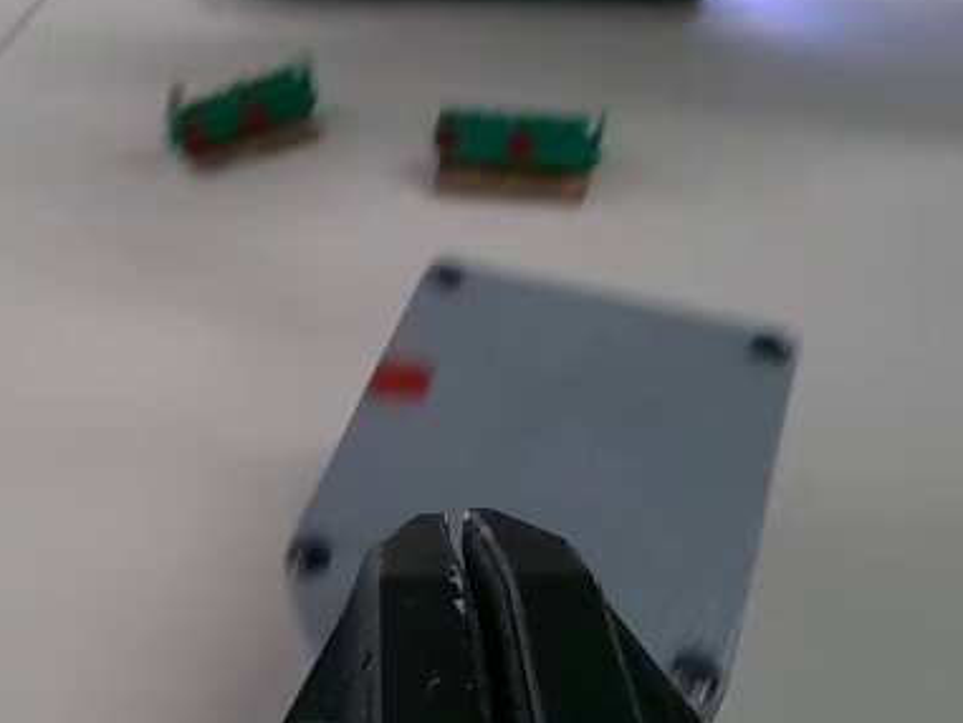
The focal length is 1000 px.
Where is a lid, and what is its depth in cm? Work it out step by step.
Pixel: (602, 456)
Opposite edges: (336, 448), (762, 535)
Span in pixels = sqrt((762 - 336)^2 + (535 - 448)^2) = 435 px
Physical span: about 7.1 cm
Distance = focal length * physical span / span in pixels = 1000 * 7.1 / 435 = 16.3 cm
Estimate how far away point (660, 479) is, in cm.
16.0
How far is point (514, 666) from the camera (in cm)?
6.8
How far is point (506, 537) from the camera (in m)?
0.082
